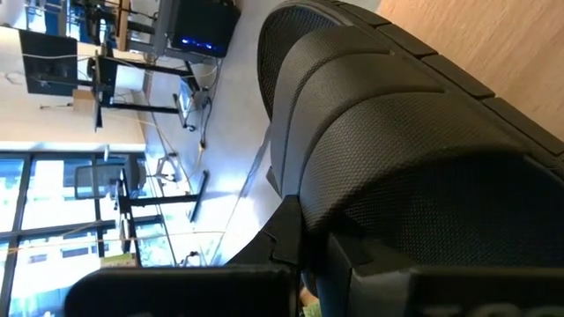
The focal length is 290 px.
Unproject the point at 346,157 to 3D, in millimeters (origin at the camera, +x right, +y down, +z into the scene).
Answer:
(18, -1, 83)

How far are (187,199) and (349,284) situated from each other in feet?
10.802

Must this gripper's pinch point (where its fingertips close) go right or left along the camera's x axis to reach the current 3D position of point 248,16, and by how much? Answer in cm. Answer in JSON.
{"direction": "left", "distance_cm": 32.8}

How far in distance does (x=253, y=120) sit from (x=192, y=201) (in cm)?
142.2

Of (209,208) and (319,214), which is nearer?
(319,214)

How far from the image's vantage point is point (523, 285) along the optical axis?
0.120 feet

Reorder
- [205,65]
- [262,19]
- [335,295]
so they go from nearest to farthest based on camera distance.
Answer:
[335,295], [262,19], [205,65]

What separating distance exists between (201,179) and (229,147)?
0.750 metres

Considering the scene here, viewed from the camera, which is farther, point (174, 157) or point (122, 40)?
point (174, 157)

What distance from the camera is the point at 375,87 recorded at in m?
0.092

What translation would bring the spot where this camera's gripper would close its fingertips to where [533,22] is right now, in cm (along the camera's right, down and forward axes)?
(16.5, -11.6, 8.9)

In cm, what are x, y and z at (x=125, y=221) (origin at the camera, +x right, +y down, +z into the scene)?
(-129.5, 49.4, 231.1)

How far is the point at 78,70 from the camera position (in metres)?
2.815

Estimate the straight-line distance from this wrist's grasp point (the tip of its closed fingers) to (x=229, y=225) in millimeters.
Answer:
2689

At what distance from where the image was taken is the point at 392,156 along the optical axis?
76mm

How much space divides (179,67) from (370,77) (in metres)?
3.865

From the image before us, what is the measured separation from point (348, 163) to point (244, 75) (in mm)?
2574

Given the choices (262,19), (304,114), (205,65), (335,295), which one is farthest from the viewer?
(205,65)

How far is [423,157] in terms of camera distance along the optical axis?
7.3 centimetres

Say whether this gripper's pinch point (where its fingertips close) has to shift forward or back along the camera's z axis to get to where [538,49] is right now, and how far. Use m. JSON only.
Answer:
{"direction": "forward", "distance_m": 0.085}

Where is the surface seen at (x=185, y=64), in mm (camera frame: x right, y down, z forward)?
(-1206, -1176, 3469)

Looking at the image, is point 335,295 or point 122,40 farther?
point 122,40

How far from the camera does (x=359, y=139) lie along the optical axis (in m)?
0.083

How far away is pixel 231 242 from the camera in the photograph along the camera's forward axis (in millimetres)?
2630

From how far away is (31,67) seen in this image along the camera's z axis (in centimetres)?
252.3

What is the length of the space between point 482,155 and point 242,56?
105.79 inches

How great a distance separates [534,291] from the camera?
3.7 cm
